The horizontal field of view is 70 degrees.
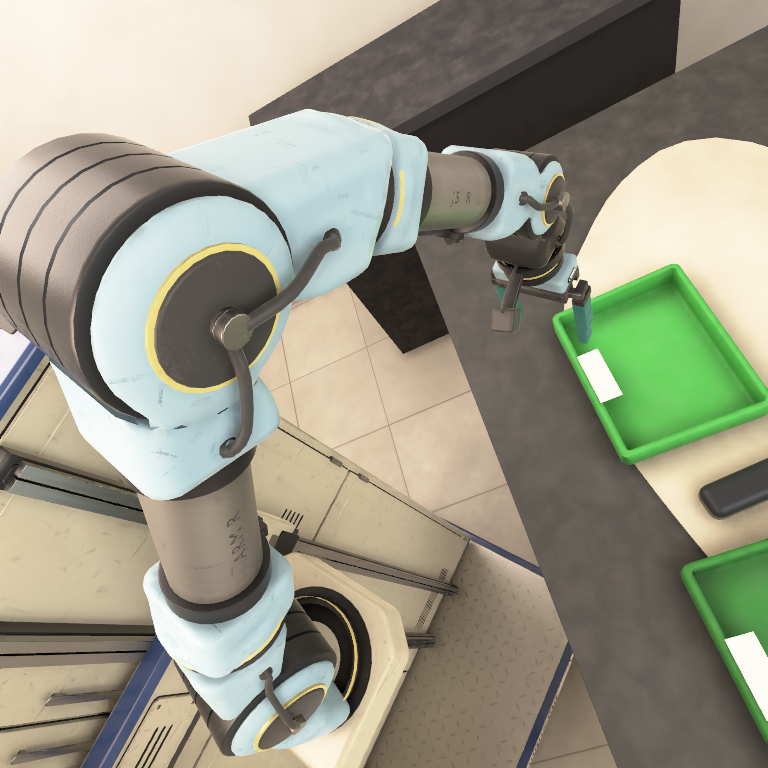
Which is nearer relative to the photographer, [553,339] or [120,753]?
[120,753]

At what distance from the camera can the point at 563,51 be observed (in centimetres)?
117.9

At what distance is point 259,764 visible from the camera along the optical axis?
913mm

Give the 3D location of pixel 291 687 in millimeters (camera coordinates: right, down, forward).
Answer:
(-76, 249, 446)

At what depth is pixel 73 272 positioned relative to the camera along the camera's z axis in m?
0.177

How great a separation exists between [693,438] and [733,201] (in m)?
0.453

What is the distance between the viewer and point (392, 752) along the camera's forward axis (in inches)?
54.37

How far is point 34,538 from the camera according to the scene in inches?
18.28

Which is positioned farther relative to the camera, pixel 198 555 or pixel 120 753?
pixel 120 753

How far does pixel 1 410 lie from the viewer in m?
0.412

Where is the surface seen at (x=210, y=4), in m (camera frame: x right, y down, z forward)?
(-0.432, -0.944, 1.350)

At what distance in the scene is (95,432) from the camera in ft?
0.840

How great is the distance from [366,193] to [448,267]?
0.899 metres

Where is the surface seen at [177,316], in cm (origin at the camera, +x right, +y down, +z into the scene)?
(-7.4, -2.4, 19.4)

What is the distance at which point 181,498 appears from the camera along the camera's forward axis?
275 millimetres

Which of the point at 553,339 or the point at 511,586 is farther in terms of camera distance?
the point at 511,586

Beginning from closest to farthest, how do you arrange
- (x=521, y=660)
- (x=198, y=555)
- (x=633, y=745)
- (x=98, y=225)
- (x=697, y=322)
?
(x=98, y=225) < (x=198, y=555) < (x=633, y=745) < (x=697, y=322) < (x=521, y=660)

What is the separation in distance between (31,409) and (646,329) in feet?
2.898

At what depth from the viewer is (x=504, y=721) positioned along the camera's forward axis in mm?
1314

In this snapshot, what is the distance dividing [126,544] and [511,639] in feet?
3.700

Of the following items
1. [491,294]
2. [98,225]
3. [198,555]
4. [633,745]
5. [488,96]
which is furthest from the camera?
[488,96]

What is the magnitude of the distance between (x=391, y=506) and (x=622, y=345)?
50.0 cm

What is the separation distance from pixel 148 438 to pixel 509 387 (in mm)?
824
